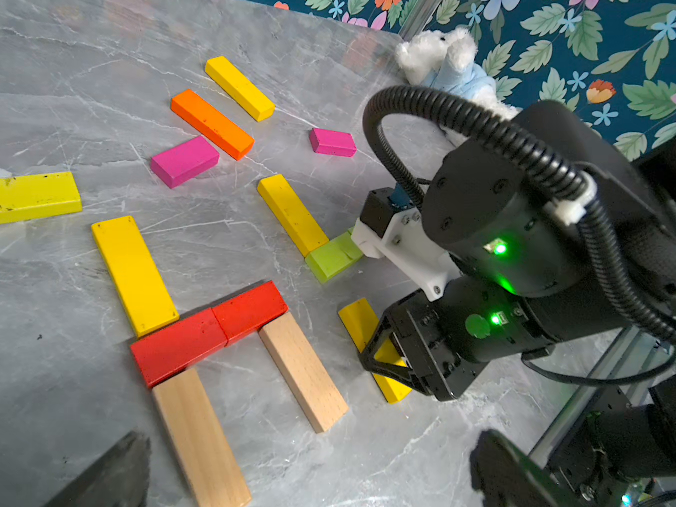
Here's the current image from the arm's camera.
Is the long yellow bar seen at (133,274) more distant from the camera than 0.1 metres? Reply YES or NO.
YES.
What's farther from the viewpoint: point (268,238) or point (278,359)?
Point (268,238).
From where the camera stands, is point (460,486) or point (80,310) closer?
Point (80,310).
